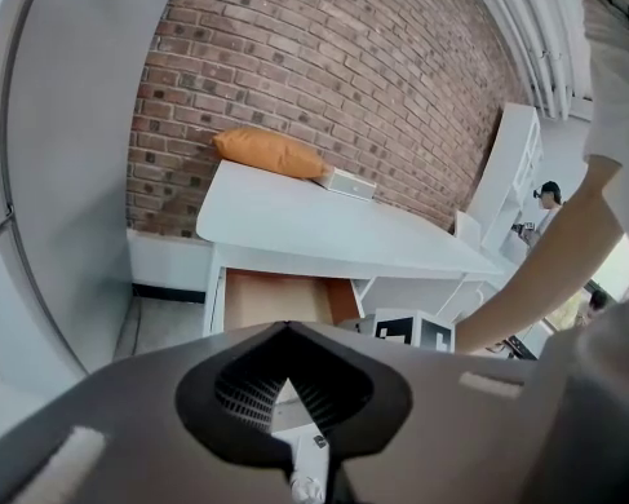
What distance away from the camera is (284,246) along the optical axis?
22.3 cm

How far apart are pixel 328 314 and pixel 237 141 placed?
21.30 inches

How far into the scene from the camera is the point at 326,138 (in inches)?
29.29

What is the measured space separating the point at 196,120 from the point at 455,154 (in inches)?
60.62

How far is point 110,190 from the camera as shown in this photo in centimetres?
37.4

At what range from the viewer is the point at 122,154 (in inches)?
15.34

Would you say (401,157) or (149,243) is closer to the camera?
(149,243)

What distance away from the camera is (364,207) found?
0.656 metres

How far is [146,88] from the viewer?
0.371 m

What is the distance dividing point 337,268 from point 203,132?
0.652m

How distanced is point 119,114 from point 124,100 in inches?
1.82

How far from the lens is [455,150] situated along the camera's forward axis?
1.108m

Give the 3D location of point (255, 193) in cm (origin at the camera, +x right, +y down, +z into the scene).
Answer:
(-11.1, -11.0, 34.5)

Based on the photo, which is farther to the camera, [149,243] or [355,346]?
[149,243]

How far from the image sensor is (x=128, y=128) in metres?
0.373

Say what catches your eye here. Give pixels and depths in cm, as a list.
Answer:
- brick wall [331, 57]: 55.1 cm
- drawer [273, 295]: 44.4 cm
- orange cushion [268, 153]: 53.8 cm

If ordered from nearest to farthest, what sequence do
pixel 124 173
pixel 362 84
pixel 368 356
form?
pixel 368 356 → pixel 124 173 → pixel 362 84

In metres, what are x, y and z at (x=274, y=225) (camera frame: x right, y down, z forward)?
(-0.054, -0.036, 0.258)
